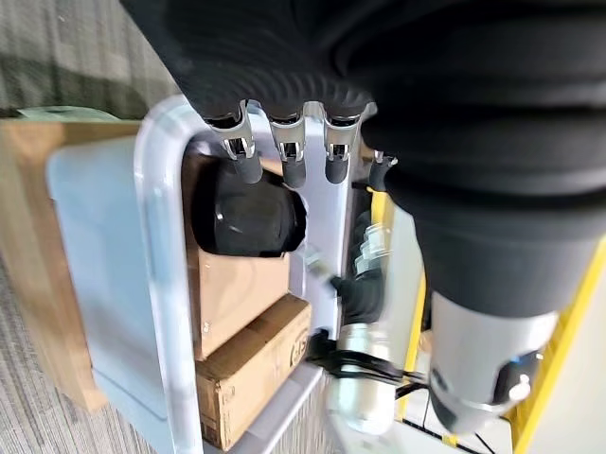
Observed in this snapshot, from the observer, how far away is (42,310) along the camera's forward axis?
1.389 feet

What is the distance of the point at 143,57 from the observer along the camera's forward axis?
561mm

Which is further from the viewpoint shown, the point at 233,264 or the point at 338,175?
the point at 233,264

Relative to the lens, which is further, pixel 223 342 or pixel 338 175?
pixel 223 342

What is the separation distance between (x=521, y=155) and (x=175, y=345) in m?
0.272

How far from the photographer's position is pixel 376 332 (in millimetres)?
354

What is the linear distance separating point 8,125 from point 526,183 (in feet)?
1.542

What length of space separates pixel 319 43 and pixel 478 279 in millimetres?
58

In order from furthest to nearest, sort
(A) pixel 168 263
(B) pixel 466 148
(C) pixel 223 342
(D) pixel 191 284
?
(C) pixel 223 342 → (D) pixel 191 284 → (A) pixel 168 263 → (B) pixel 466 148

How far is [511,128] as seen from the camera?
1.79 inches

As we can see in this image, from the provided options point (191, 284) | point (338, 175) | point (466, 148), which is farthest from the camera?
point (191, 284)

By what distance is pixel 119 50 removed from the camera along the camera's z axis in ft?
1.720

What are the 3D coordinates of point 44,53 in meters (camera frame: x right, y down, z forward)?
(-0.398, -0.287, 0.438)

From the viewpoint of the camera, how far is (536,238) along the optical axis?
0.051m

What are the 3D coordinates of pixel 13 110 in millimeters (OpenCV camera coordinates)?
(-431, -196, 426)

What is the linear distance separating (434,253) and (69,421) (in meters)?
0.826

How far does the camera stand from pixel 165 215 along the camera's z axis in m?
0.213

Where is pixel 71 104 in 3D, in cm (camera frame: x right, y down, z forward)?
(-39.1, -23.0, 48.6)

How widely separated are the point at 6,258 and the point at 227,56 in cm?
57.4

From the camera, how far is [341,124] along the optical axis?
0.138 metres

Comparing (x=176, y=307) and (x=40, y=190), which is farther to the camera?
(x=40, y=190)

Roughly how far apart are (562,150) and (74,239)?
0.455 metres

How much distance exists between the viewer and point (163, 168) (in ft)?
0.673
